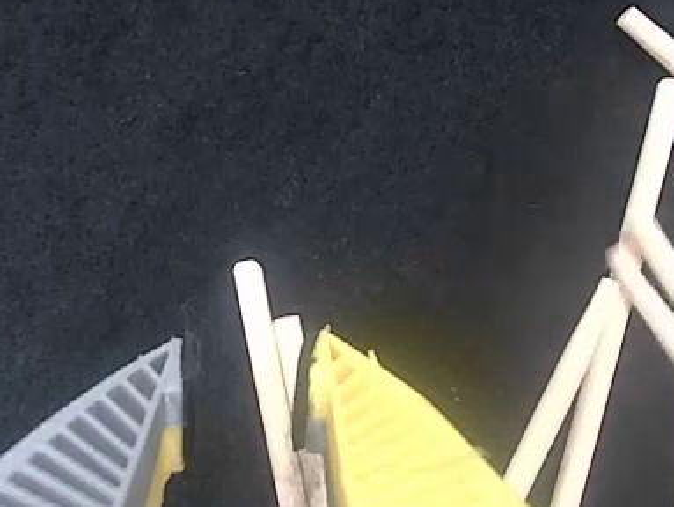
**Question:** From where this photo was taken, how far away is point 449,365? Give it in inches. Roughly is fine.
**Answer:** 7 inches.

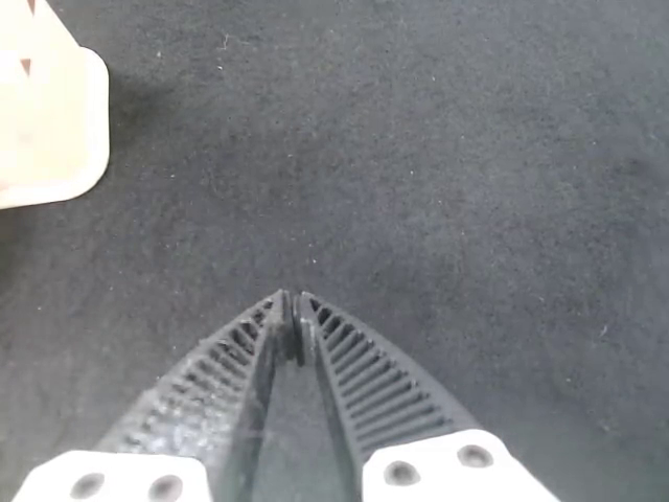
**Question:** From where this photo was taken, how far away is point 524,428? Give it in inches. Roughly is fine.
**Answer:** 6 inches.

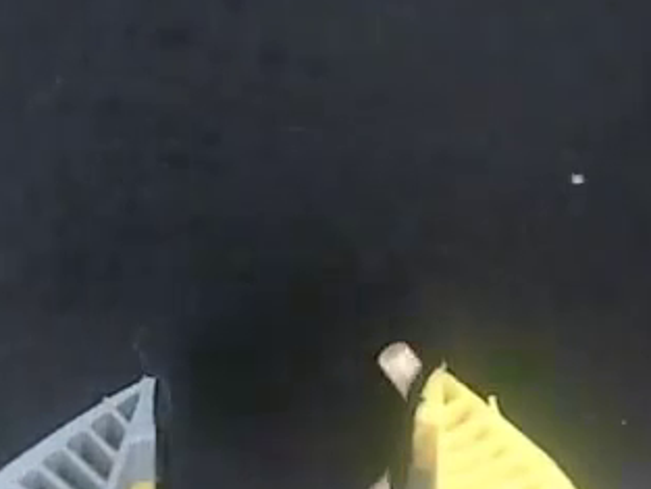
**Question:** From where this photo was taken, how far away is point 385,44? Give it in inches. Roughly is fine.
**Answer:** 4 inches.

